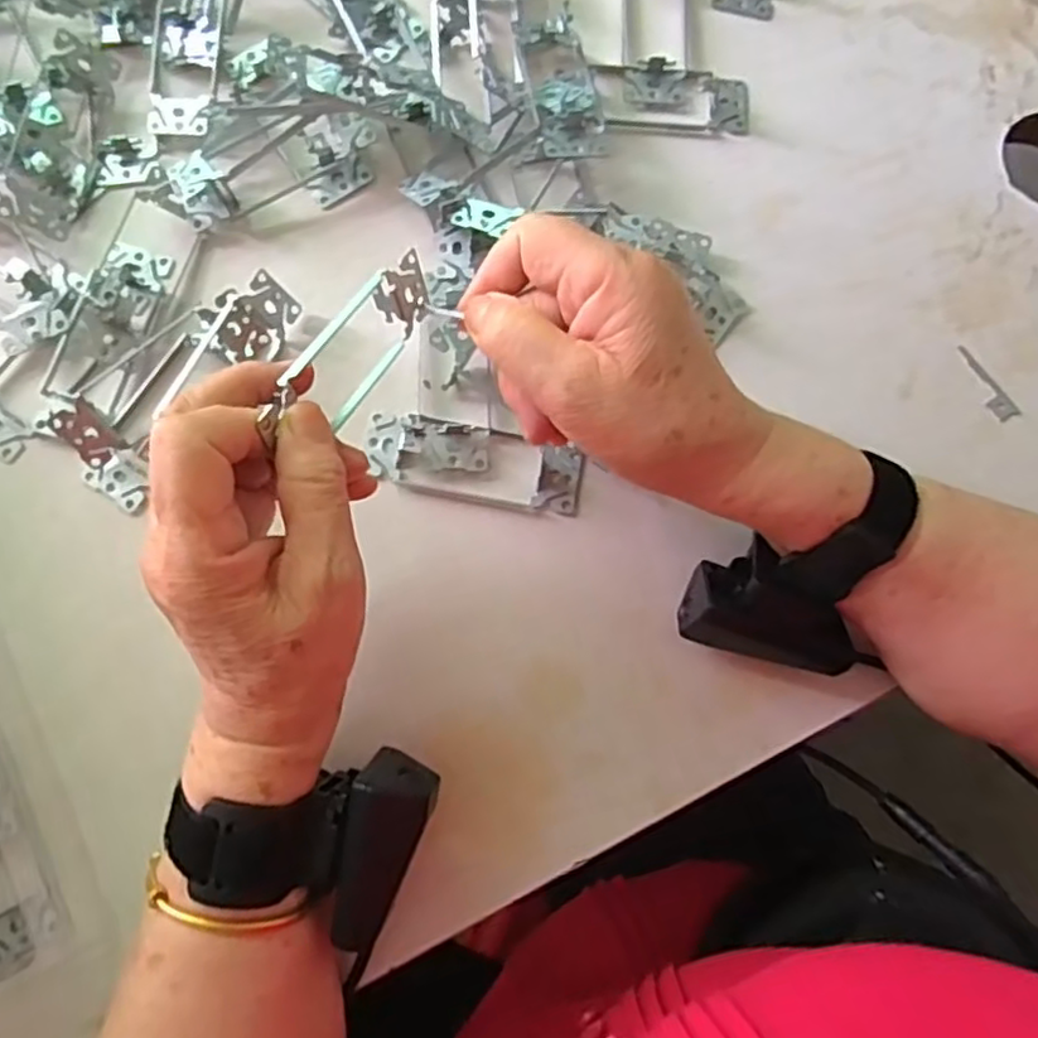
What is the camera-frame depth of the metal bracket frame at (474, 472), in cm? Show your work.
Edges: (364, 442), (580, 487)
True size across the view ≈ 10.6 cm
Size in the image = √((580 − 364)² + (487 − 442)²) = 221 px
Focal length ≈ 780 px
Depth = focal length × true size ÷ size in the image = 780 × 10.6 ÷ 221 = 37.4 cm
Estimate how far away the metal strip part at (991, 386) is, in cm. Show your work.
Edges: (956, 348), (1012, 420)
True size across the view ≈ 4.6 cm
Size in the image = √((1012 − 956)² + (420 − 348)²) = 91 px
Depth = focal length × true size ÷ size in the image = 780 × 4.6 ÷ 91 = 39.4 cm
